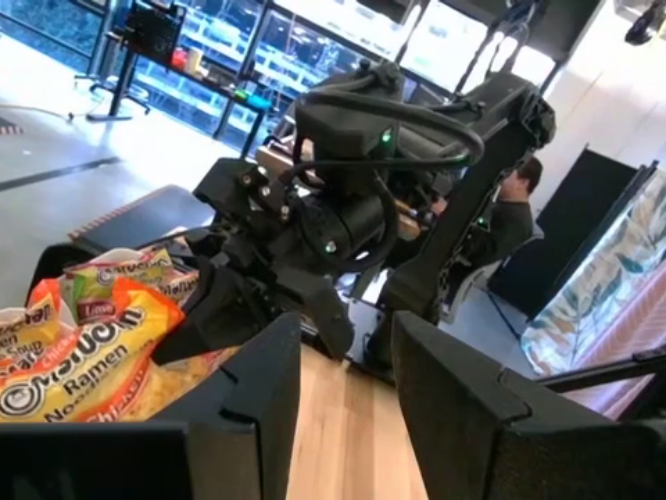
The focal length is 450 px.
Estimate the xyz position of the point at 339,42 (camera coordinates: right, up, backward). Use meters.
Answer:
(0.044, 1.699, -3.697)

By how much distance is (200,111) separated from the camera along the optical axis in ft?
13.113

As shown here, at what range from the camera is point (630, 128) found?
328.0cm

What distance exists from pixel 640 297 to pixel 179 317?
2700 mm

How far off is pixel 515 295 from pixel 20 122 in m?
3.885

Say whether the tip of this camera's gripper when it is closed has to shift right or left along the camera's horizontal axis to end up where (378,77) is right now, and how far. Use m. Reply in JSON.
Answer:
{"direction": "right", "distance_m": 0.027}

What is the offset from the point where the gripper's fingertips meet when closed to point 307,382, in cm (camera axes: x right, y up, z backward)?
(-3.7, -15.2, -47.1)

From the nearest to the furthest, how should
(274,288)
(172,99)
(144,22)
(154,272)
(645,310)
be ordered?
(274,288) < (154,272) < (645,310) < (144,22) < (172,99)

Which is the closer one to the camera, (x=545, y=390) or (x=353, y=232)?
(x=545, y=390)

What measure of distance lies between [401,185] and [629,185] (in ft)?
10.892

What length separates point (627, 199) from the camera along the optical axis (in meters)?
3.032

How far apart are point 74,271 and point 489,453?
425 millimetres

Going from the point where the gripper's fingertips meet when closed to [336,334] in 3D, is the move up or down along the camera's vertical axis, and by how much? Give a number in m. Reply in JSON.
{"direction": "down", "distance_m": 0.027}

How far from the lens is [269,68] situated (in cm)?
370.9

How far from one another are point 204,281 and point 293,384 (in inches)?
9.28

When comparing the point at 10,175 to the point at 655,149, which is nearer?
the point at 10,175

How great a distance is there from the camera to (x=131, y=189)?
10.079ft

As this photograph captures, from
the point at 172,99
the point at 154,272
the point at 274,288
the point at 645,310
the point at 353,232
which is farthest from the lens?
the point at 172,99

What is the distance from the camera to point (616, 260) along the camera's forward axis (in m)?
2.801

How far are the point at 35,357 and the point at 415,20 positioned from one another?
4034 mm

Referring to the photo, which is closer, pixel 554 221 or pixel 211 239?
pixel 211 239

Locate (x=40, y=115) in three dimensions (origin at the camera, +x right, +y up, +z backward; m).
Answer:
(-2.373, 1.088, -3.482)

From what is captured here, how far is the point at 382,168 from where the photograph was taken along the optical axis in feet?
0.980

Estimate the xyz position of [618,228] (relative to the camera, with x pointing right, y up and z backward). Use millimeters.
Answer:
(1798, 135, -2945)

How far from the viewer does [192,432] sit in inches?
1.35

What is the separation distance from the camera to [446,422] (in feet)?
0.247

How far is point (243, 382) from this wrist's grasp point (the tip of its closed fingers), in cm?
4.5
